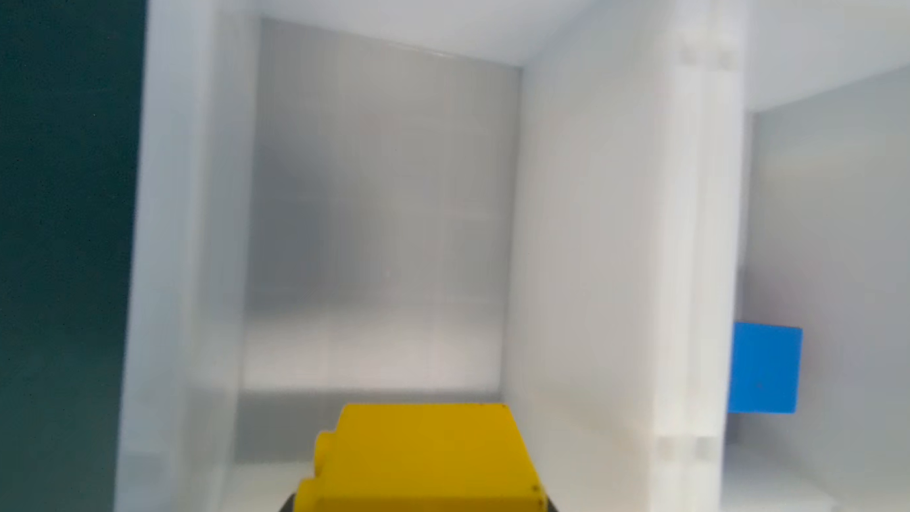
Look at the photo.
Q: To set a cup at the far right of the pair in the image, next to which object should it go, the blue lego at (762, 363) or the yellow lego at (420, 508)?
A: the blue lego
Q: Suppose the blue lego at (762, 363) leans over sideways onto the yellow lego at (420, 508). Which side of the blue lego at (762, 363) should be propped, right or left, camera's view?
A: left
